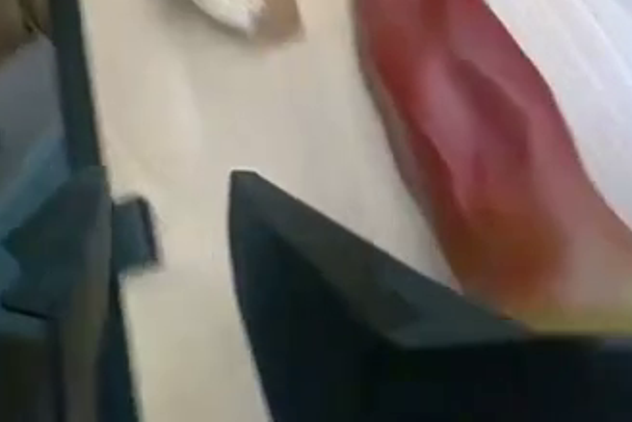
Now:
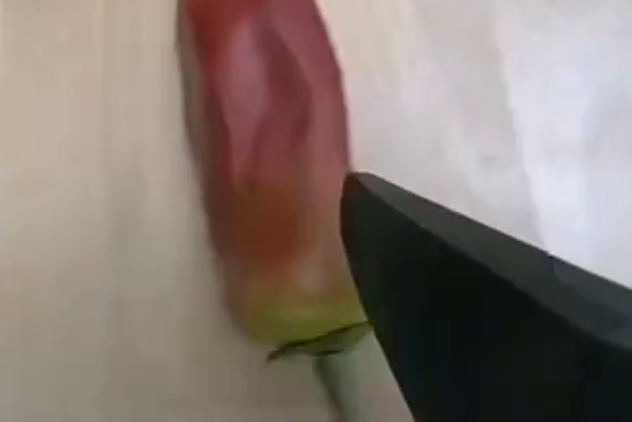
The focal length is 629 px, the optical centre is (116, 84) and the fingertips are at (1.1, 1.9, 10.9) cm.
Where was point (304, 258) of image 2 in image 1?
[563, 275]
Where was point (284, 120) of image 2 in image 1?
[500, 147]
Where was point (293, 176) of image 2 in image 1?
[527, 199]
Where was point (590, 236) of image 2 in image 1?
out of view
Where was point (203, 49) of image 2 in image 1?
[396, 91]
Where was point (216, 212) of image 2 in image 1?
[450, 245]
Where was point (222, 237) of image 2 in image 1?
[461, 267]
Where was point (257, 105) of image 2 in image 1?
[467, 135]
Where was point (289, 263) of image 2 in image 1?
[545, 281]
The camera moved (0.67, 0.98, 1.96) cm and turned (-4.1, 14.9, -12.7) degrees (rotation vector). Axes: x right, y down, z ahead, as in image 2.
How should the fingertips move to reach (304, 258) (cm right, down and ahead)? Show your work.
Same point in image 1: (563, 275)
Lens distortion: small, but the point shifts too little to triangulate reliably
Depth by eye ≈ 13.6 cm
Right of the camera = (x - centre x) × depth / focal length = (304 - 116) × 13.6 / 629 = 4.1 cm
Down from the camera = (y - centre y) × depth / focal length = (258 - 84) × 13.6 / 629 = 3.8 cm
Offset = (right, down, depth) - fingertips = (4.1, 3.8, 13.6) - (1.1, 1.9, 10.9) = (3.0, 1.9, 2.7) cm
Between the fingers? no
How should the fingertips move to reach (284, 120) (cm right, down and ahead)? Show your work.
Same point in image 1: (500, 147)
Lens distortion: small
With the camera's turn undone = (500, 147) rotated by (4.1, -14.9, 12.7) degrees = (286, 154)
Shift in y = 154 - 120 = 34 px
Pixels from centre = 154 - 84 = 70 px
Depth = (focal length × move down - pixels from centre × move ahead) / shift = (629 × 0.98 - 70 × 1.96) / 34 = (616.42 - 137.2) / 34 = 479.22 / 34 = 14.1 cm
Right of the camera = (x - centre x) × depth / focal length = (284 - 116) × 14.1 / 629 = 3.8 cm
Down from the camera = (y - centre y) × depth / focal length = (120 - 84) × 14.1 / 629 = 0.8 cm
Offset = (right, down, depth) - fingertips = (3.8, 0.8, 14.1) - (1.1, 1.9, 10.9) = (2.7, -1.1, 3.2) cm
Between the fingers? no
